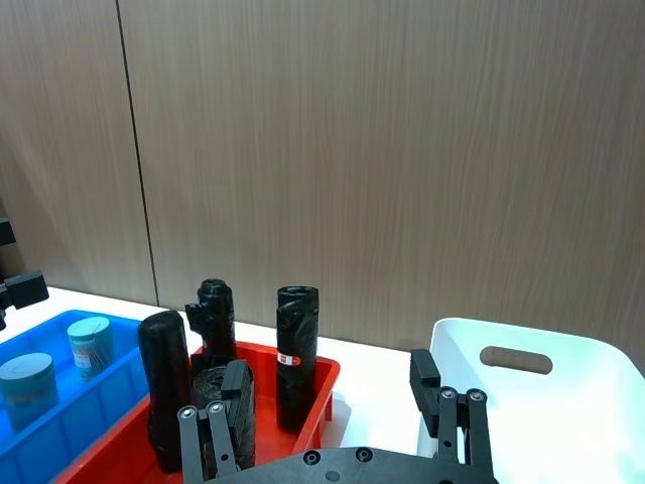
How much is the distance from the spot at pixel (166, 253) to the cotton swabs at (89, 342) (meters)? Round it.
Straight-line distance, the spot at pixel (166, 253) to the cotton swabs at (89, 342): 0.24 meters.
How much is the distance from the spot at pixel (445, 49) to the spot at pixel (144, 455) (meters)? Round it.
Straight-line distance, the spot at pixel (445, 49) to the spot at pixel (144, 455): 0.56 meters.
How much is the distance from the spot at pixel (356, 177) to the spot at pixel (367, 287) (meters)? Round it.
Straight-line distance, the spot at pixel (356, 177) to the spot at pixel (367, 287): 0.17 meters.
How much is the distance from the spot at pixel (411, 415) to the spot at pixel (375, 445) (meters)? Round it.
Straight-line distance, the spot at pixel (411, 415) to the spot at pixel (375, 445): 0.07 meters.
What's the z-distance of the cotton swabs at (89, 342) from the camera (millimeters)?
The camera sees the cotton swabs at (89, 342) at a depth of 493 millimeters.
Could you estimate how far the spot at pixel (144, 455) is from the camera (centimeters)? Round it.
From the viewpoint of this photo, the spot at pixel (144, 455) is 39 centimeters away.
